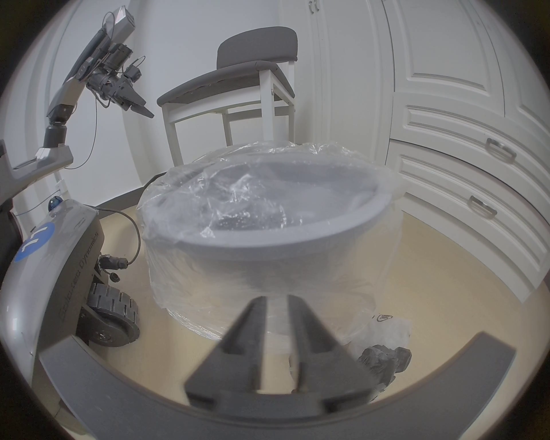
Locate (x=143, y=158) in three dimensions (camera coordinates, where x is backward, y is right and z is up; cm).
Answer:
(-97.9, -116.7, 54.5)

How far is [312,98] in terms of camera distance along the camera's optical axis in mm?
696

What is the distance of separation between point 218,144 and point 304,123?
26.65 inches

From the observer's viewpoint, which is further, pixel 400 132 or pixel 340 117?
pixel 340 117

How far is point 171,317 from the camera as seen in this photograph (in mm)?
225

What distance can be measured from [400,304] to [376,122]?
633 mm

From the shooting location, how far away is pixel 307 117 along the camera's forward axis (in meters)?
0.793

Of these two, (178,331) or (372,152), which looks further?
(372,152)

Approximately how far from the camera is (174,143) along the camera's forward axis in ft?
1.302

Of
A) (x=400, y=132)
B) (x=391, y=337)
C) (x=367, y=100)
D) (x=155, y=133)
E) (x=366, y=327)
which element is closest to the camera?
(x=391, y=337)

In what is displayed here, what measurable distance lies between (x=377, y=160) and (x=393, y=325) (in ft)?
2.037

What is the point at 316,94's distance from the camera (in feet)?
2.145

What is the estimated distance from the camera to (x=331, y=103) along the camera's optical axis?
1.997ft

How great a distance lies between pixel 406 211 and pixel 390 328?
0.553 m

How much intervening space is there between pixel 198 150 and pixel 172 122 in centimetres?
76.3

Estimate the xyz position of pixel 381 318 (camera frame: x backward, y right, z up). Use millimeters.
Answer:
(-160, 153, -141)

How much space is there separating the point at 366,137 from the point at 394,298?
24.26 inches

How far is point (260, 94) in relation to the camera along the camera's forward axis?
27.3cm

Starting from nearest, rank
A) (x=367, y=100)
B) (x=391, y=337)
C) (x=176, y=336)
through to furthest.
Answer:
(x=391, y=337), (x=176, y=336), (x=367, y=100)

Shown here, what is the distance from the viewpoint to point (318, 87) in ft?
2.039

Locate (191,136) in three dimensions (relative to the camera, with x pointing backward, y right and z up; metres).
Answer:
(-0.939, -0.632, 0.638)

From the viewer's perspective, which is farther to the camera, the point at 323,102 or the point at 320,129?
the point at 320,129

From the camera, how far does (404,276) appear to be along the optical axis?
26.8 centimetres
